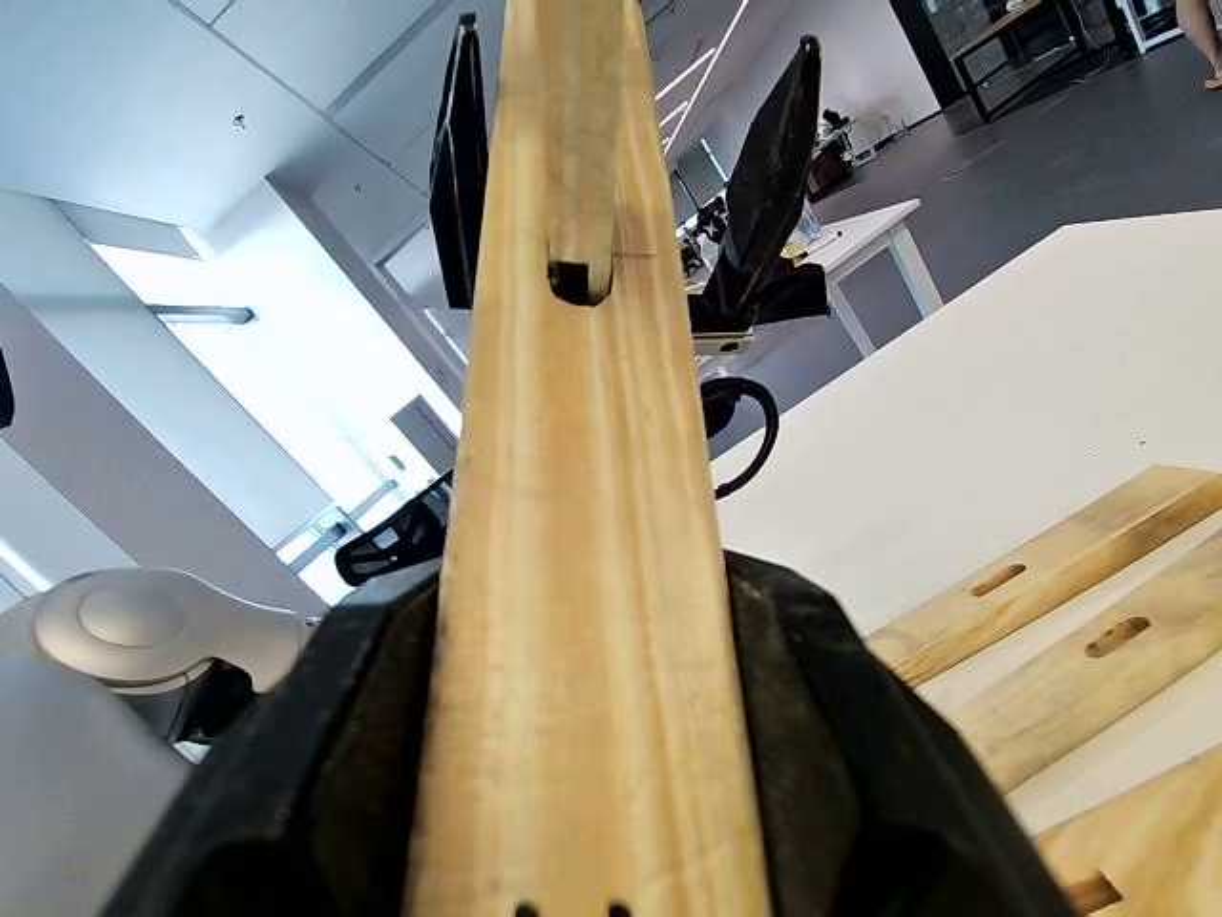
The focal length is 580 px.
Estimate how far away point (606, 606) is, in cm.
7.6
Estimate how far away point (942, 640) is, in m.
0.297
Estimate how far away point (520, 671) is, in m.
0.072
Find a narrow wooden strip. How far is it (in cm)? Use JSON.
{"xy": [1159, 505], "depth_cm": 28.0}
